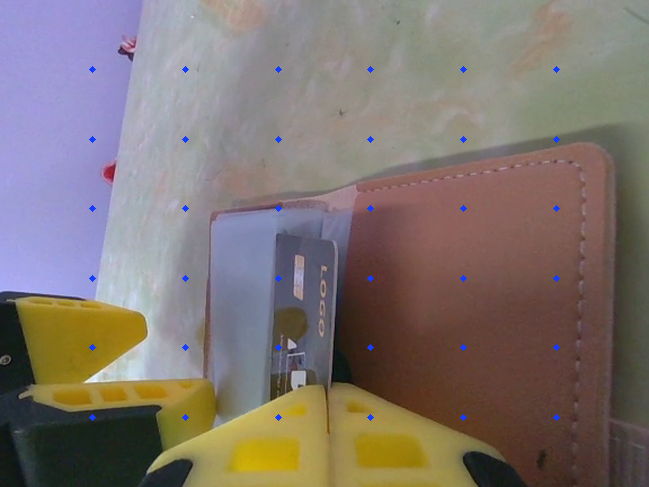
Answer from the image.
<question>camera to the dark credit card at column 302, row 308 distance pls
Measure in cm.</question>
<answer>11.0 centimetres</answer>
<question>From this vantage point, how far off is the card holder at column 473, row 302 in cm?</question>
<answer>8.3 centimetres</answer>
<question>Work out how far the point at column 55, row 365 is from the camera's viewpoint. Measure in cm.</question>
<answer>21.9 centimetres</answer>
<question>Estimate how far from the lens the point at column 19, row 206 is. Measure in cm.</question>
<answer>54.3 centimetres</answer>
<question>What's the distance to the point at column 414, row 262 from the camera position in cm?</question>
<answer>9.6 centimetres</answer>
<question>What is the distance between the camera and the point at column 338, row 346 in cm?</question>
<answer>11.5 centimetres</answer>
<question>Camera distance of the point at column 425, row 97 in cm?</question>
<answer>10.7 centimetres</answer>
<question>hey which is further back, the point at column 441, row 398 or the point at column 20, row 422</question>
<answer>the point at column 20, row 422</answer>
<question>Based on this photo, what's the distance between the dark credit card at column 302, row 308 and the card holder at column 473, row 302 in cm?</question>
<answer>4.3 centimetres</answer>
